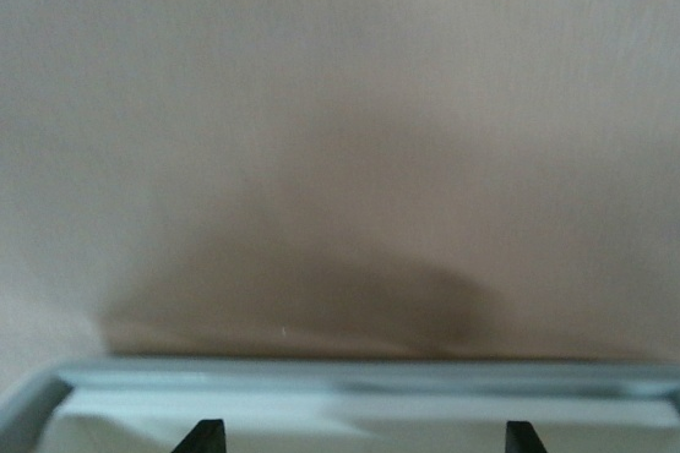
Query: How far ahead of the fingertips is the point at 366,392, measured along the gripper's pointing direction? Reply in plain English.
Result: 2.9 cm ahead.
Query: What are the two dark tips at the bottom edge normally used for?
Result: Gripping and holding objects
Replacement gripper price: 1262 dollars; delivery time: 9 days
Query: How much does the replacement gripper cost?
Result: 1262 dollars
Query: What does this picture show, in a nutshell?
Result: It is a blurry close-up of a pale, grey-rimmed object against a plain brownish surface, with two dark gripper tips at the bottom.
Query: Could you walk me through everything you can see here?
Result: A plain, brownish-grey surface with a soft, dark shadow fills most of the view. Along the bottom runs a pale grey rim with a rounded corner at the left, around a whitish area. Two dark gripper tips poke in at the bottom edge.
